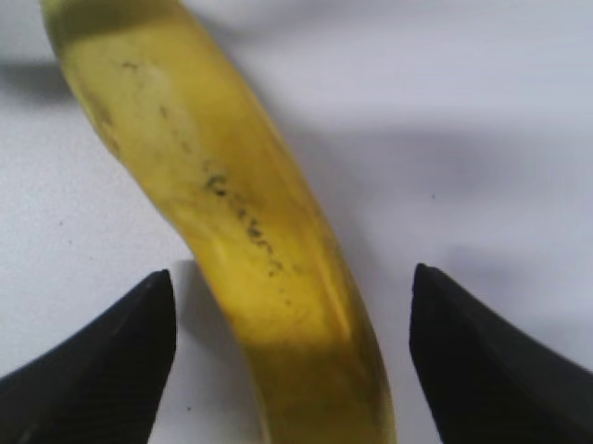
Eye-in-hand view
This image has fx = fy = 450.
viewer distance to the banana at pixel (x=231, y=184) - 10.0 cm
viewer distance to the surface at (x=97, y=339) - 8.4 cm
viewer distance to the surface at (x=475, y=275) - 15.2 cm
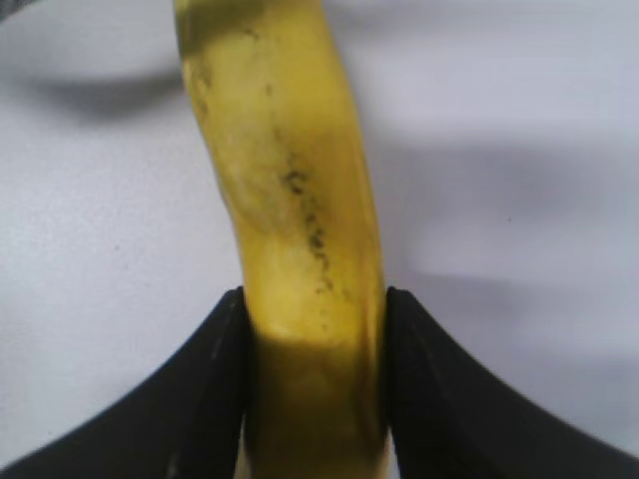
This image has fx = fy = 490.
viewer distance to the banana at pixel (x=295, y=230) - 9.5 cm
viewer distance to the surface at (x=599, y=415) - 15.1 cm
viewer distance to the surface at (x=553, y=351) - 14.9 cm
